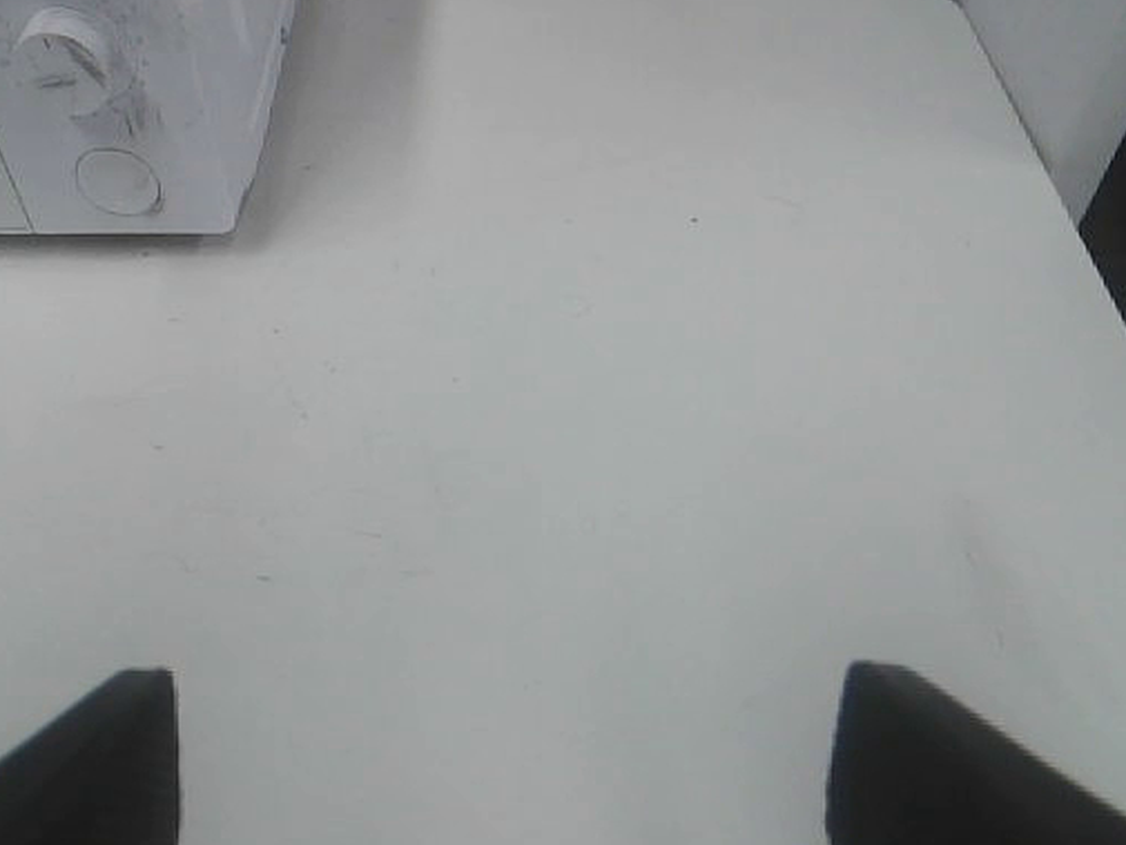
the button grasp width = 3.6 centimeters
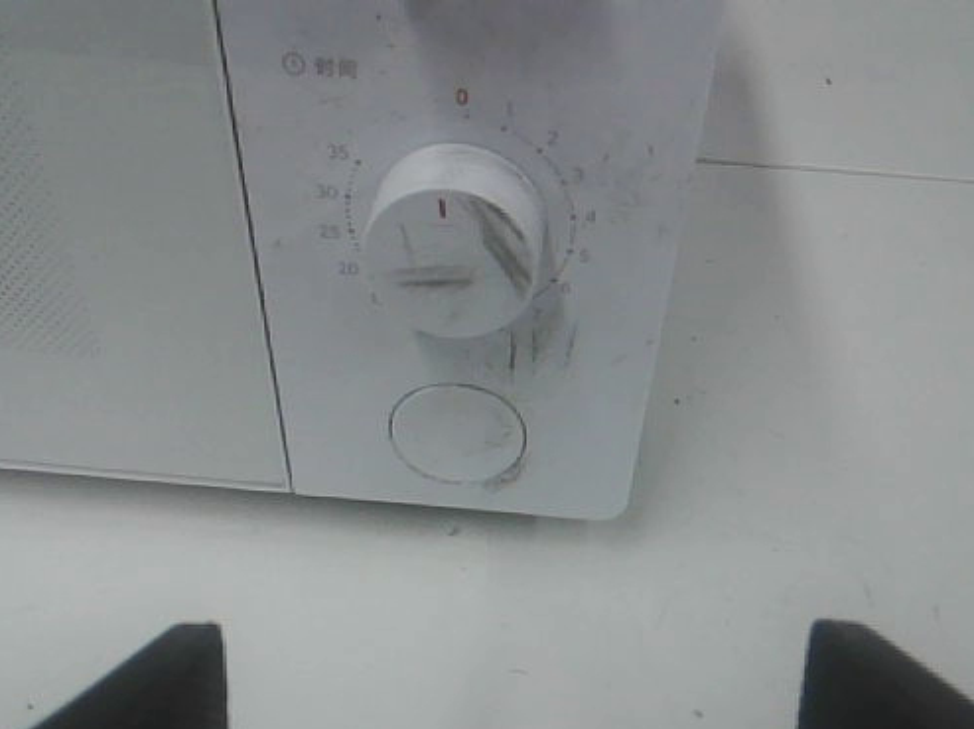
the round white push-button grasp width = 3.5 centimeters
